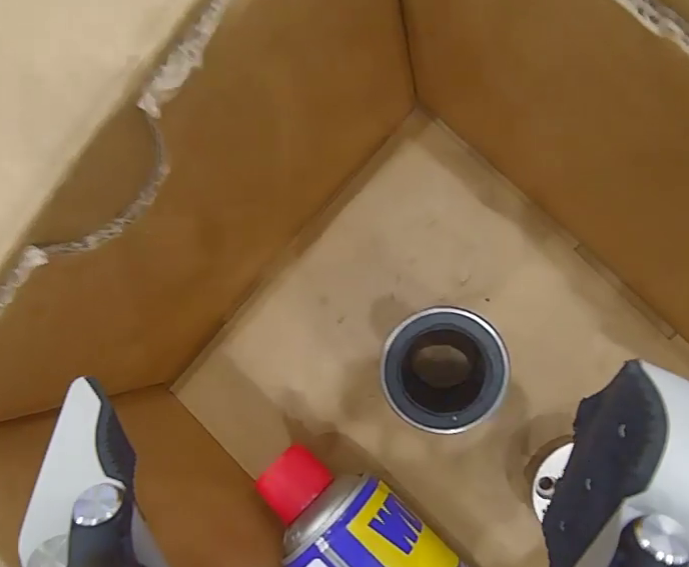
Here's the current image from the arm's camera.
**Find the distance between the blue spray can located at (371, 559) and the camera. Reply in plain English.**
The camera is separated from the blue spray can located at (371, 559) by 19.4 cm.

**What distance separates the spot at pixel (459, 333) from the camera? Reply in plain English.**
From where the picture was taken, the spot at pixel (459, 333) is about 18.7 cm away.

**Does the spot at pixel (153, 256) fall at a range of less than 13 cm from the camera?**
No

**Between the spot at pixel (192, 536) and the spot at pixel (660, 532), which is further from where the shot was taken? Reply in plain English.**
In terms of distance to the camera, between the spot at pixel (660, 532) and the spot at pixel (192, 536) the larger belongs to the spot at pixel (192, 536).

